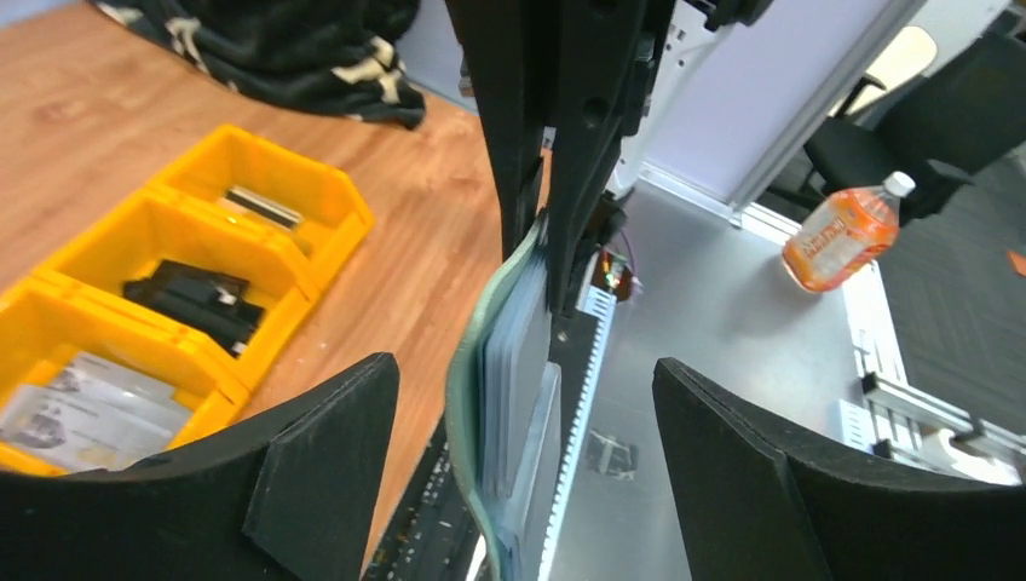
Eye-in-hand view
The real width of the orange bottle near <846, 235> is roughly 4.2 inches.
